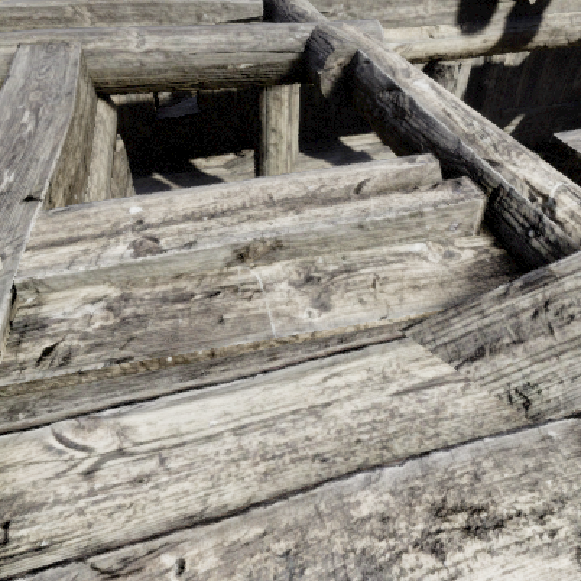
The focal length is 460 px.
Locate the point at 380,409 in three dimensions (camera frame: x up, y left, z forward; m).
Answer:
(-0.31, -0.25, 1.27)

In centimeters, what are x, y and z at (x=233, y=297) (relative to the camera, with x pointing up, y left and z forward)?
(-1, 18, 154)

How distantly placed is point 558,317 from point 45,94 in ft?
8.75

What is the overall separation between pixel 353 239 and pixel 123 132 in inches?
285

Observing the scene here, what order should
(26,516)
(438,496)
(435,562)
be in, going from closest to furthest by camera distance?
(435,562) → (438,496) → (26,516)

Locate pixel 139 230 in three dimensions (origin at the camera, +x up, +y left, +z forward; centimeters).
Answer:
(22, 52, 165)

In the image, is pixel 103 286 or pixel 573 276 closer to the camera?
pixel 573 276

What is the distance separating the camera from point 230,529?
3.56ft

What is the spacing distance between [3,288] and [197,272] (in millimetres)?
565

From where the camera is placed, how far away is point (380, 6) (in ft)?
15.6

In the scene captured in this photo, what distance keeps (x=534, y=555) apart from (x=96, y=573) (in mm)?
896

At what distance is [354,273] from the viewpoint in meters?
1.60

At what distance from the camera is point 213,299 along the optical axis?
5.02ft

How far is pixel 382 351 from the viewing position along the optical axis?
4.61 feet

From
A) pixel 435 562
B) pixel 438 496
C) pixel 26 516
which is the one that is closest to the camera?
pixel 435 562

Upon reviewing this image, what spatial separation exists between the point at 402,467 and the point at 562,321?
2.08 feet

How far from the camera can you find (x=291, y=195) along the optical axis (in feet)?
5.68

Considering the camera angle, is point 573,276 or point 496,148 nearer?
point 573,276

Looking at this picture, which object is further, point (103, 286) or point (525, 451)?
point (103, 286)

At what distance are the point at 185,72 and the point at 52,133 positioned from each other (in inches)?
55.7

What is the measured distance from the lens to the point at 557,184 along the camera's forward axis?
62.3 inches

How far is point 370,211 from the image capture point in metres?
1.61

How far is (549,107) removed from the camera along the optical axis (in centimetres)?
919
